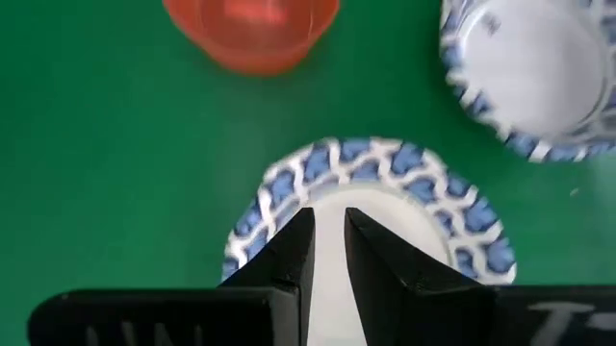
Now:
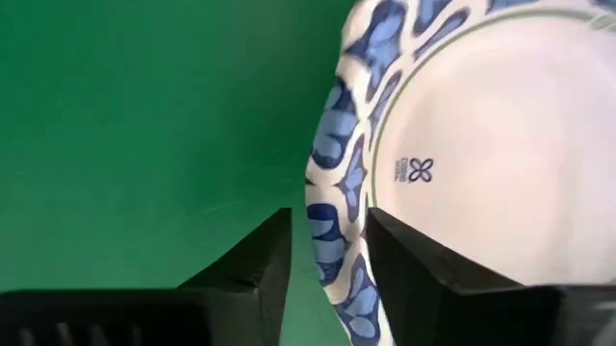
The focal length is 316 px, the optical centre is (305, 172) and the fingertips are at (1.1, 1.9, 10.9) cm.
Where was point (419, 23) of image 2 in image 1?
[306, 180]
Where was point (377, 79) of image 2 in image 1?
[278, 201]
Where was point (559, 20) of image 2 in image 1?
[390, 196]
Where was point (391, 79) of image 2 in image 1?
[290, 202]
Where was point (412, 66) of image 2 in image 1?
[307, 199]
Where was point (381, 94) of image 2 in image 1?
[283, 209]
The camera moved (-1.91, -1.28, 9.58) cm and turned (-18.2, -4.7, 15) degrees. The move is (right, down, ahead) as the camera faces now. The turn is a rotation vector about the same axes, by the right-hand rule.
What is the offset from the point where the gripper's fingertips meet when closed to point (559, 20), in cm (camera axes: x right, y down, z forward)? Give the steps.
In image 1: (390, 196)
Lens distortion: small
Corrected for the turn = (390, 196) rotated by (18.2, 4.7, -15) degrees = (412, 66)
Disparity in x = 412 − 559 = -147 px
Pixels from centre = 412 − 305 = 107 px
Depth = (focal length × move right − pixels from centre × move ahead) ÷ disparity = (316 × (-1.91) − 107 × 9.58) ÷ (-147) = (-603.56 − 1025.06) ÷ (-147) = -1628.62 ÷ (-147) = 11.1 cm
Right of the camera ≈ 9.1 cm
Down from the camera ≈ -5.4 cm
From the fingertips = (right, down, depth) − fingertips = (9.1, -5.4, 11.1) − (1.1, 1.9, 10.9) = (8.0, -7.3, 0.2) cm
Would closing now pinch that exact spot? no
